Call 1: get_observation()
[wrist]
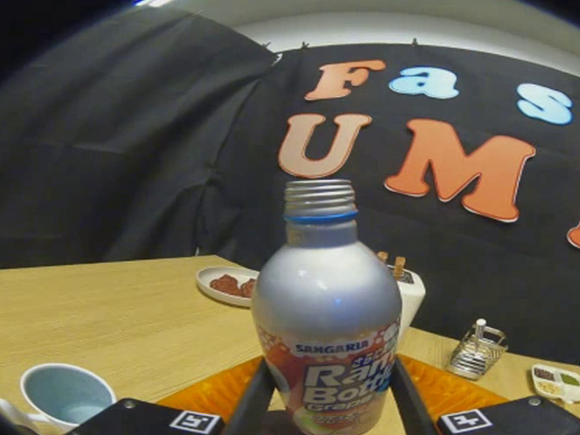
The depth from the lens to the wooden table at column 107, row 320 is 0.325 m.
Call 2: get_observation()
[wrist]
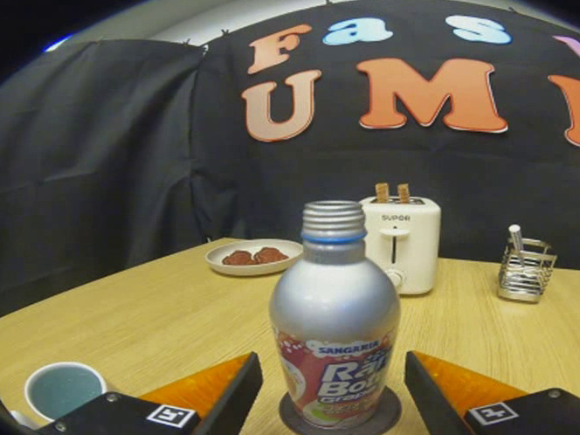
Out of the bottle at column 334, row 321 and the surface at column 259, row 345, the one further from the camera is the surface at column 259, row 345.
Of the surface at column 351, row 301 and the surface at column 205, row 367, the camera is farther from the surface at column 205, row 367.
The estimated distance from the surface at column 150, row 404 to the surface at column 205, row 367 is 0.214 m.
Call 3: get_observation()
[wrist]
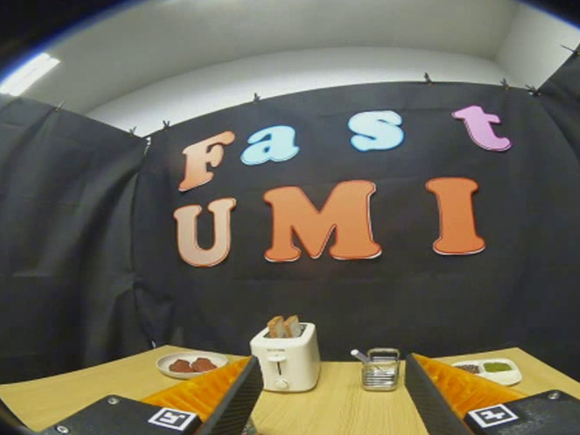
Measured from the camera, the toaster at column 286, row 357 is 0.525 m away.
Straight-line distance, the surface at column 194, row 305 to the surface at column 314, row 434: 0.797 m.
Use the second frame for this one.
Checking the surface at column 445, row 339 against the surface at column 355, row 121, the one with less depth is the surface at column 445, row 339.
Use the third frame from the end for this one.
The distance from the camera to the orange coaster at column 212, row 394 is 0.092 m.
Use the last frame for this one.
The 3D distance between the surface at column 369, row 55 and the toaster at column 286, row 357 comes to 1.482 m.
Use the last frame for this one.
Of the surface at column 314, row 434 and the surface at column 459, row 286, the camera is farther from the surface at column 459, row 286.
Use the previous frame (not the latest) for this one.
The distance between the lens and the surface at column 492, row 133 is 0.542 m.
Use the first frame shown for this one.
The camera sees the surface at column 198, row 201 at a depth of 0.993 m.
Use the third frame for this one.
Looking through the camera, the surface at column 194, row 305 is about 1.029 m away.
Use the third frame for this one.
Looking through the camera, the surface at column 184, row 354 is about 0.806 m away.
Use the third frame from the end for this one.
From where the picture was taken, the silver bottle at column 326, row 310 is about 0.089 m away.
